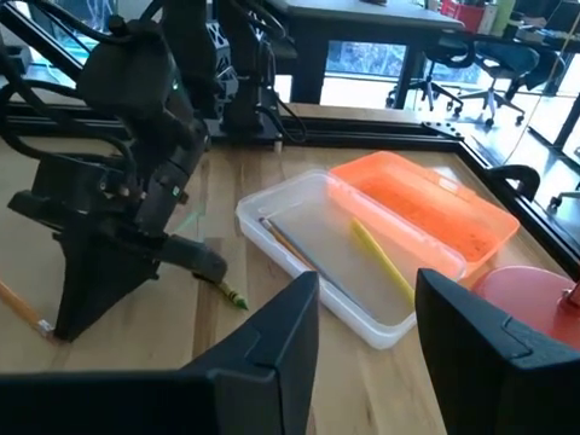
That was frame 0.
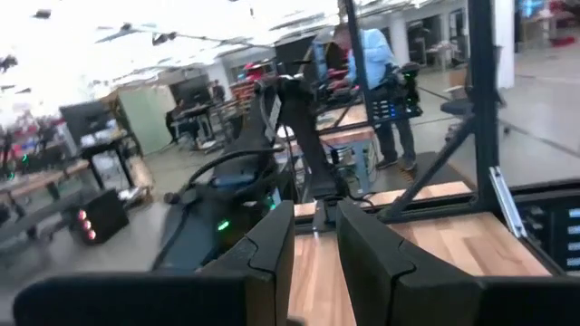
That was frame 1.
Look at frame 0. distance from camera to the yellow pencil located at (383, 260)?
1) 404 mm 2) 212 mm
1)
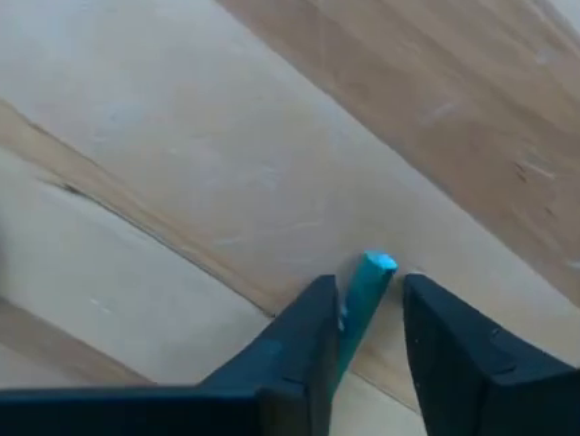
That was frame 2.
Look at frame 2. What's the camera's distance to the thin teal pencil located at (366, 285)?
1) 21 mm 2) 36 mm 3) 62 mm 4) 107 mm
4)
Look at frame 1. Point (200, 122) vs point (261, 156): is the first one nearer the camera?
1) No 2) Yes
1)
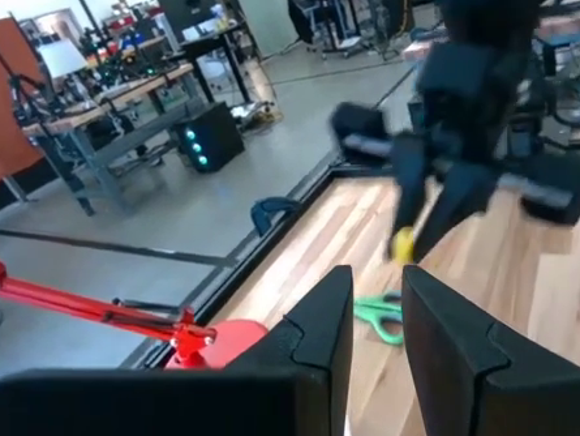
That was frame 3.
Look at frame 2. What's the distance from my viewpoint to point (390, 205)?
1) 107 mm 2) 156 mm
1)
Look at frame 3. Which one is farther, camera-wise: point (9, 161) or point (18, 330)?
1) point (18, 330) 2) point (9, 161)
2)
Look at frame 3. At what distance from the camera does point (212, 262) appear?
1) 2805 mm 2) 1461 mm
1)
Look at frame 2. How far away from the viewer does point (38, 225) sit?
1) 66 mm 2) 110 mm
2)
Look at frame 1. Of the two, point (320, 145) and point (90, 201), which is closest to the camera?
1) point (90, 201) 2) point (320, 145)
2)
